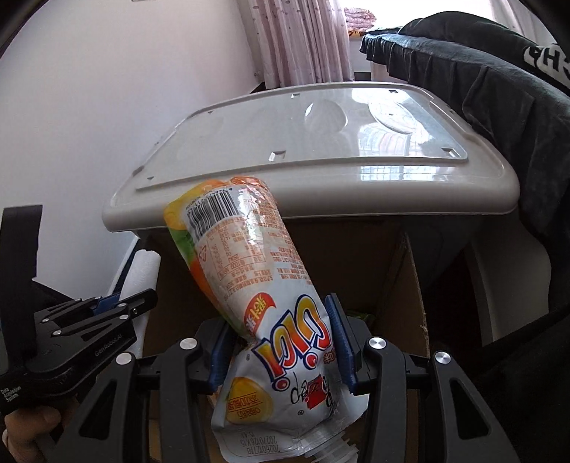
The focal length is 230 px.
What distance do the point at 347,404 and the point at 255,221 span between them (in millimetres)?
97

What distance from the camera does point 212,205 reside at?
3.94 inches

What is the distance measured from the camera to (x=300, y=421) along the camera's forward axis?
6.6cm

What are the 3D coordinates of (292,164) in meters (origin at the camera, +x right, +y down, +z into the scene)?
(0.008, -0.077, 0.252)

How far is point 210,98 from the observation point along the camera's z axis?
3.540 feet

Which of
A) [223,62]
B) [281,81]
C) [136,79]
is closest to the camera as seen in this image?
[136,79]

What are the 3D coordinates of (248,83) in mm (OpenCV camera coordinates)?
(-299, -1228, 1572)

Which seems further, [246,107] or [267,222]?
[246,107]

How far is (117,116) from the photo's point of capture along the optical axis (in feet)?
1.710

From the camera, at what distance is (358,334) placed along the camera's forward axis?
82mm

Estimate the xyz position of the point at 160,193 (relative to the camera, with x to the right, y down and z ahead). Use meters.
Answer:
(-0.176, -0.056, 0.284)

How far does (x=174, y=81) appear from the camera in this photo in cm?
76.2

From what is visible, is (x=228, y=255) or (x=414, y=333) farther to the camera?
(x=414, y=333)

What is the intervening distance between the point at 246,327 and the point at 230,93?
1.587 m

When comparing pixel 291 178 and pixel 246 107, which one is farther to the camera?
pixel 246 107

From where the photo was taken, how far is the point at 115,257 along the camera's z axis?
0.565 meters

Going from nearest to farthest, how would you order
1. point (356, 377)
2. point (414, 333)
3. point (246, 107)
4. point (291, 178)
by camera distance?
point (356, 377) → point (414, 333) → point (291, 178) → point (246, 107)

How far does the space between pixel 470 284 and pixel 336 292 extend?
12.32 inches

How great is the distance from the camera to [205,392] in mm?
59

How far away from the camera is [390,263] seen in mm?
278

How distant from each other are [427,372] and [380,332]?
32.3cm

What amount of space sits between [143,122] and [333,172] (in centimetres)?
78.8

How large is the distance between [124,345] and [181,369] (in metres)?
0.073
